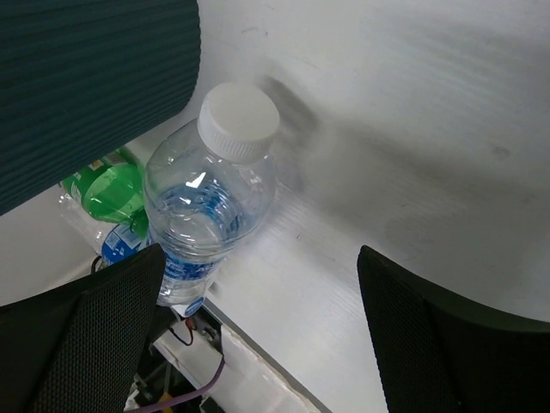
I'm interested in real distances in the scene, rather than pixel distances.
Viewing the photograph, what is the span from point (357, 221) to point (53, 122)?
0.142m

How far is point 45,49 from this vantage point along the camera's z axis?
0.121 m

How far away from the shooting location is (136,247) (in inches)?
13.26

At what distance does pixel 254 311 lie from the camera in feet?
1.048

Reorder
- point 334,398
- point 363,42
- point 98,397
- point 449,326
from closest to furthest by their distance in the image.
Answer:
point 449,326 < point 98,397 < point 363,42 < point 334,398

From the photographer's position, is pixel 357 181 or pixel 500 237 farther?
pixel 357 181

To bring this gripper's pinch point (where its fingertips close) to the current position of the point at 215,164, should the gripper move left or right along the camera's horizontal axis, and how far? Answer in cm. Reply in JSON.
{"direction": "left", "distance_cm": 2.0}

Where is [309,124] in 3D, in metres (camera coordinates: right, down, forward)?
(0.016, -0.040, 0.155)

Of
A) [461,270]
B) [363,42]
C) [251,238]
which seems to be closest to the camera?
[363,42]

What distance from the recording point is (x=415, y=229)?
0.147 metres

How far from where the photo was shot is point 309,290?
0.233 metres

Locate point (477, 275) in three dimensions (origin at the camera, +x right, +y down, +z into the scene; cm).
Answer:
(8.4, 2.6, 13.8)

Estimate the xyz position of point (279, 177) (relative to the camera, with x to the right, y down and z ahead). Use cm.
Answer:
(0.3, -1.9, 18.9)

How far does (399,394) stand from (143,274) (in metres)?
0.094

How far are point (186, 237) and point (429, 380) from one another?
126mm

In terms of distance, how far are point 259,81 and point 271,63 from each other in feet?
0.041

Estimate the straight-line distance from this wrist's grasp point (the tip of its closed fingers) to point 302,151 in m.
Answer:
0.054

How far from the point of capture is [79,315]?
3.26 inches

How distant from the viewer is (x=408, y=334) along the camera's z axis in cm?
9.2

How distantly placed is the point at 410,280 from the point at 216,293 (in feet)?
0.960

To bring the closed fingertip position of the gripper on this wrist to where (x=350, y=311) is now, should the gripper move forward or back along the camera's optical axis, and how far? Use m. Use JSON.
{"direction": "forward", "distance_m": 0.064}

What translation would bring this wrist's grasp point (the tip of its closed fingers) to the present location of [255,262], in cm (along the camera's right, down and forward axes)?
(-0.9, 2.4, 11.5)

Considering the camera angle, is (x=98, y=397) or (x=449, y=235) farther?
(x=449, y=235)

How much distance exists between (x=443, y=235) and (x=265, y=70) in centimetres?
10.8

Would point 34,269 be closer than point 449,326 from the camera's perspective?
No

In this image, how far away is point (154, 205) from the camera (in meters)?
0.166

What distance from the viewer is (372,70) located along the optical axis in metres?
0.122
